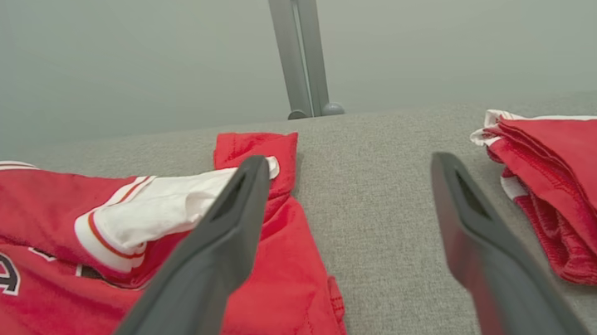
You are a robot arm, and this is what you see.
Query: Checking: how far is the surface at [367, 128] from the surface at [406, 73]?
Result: approx. 13.7 in
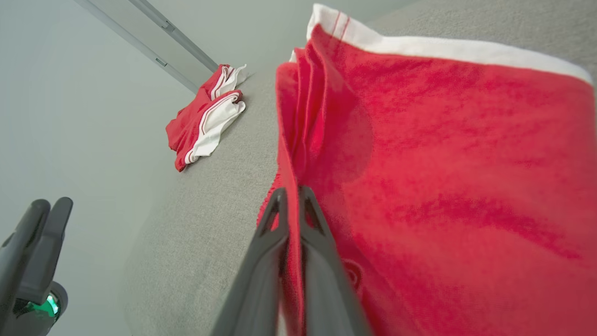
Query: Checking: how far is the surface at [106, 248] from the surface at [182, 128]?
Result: approx. 22.3 in
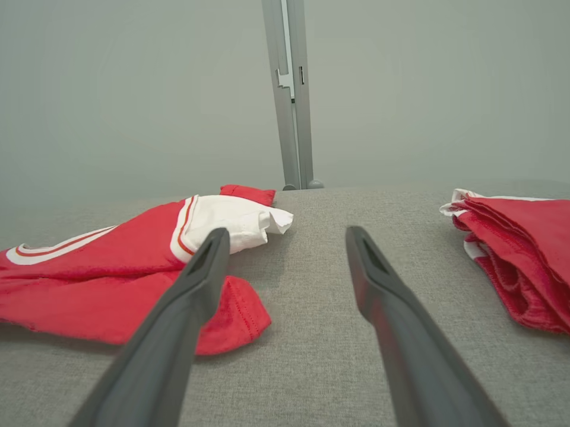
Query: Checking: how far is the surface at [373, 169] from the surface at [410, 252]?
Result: approx. 18.4 in
